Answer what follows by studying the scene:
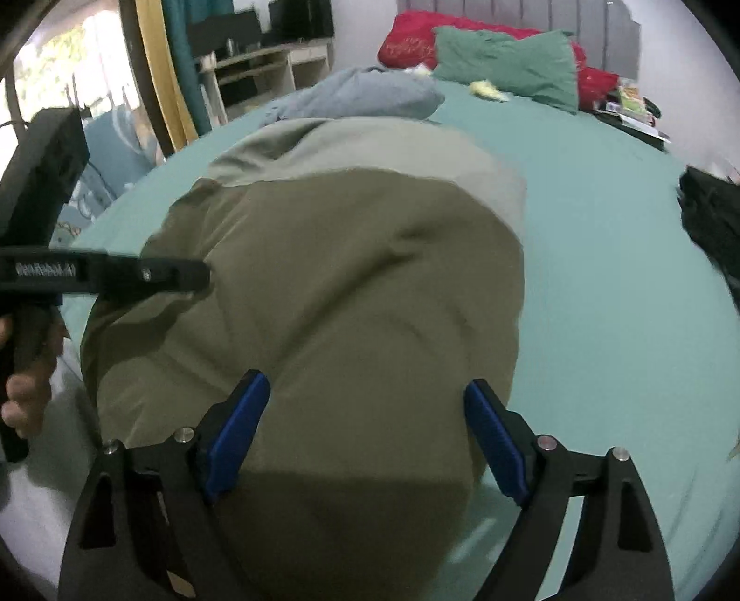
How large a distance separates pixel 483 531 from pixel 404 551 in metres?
0.061

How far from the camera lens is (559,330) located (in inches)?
7.03

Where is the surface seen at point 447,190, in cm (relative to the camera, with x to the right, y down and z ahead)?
(4.6, -6.5, 15.9)

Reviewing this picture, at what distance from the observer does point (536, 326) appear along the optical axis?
7.24 inches

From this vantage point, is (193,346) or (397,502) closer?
(397,502)

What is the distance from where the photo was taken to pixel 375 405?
10.7cm

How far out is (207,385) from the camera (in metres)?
0.131

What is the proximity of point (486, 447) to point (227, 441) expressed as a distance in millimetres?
85

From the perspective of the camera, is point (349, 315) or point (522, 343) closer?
point (349, 315)

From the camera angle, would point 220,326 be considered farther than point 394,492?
Yes

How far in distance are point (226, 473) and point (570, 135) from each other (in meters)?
0.788

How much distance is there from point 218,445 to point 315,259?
10.0cm

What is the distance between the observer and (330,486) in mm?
92

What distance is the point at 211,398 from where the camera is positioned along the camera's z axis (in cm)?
12.8

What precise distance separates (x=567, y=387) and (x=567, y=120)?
2.777 ft

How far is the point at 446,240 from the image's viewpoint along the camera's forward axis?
15.0 cm

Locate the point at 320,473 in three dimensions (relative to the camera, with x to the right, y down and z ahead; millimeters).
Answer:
(-19, 66, 94)

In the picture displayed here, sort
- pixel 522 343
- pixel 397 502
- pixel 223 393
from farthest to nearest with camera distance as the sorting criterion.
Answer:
pixel 522 343 → pixel 223 393 → pixel 397 502

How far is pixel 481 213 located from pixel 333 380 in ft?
0.430

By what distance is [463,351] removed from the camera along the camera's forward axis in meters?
0.126

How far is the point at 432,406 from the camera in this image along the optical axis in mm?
107

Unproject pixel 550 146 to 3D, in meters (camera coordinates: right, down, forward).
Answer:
(0.344, -0.295, 0.411)

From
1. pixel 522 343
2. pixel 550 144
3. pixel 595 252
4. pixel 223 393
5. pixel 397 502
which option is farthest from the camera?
pixel 550 144
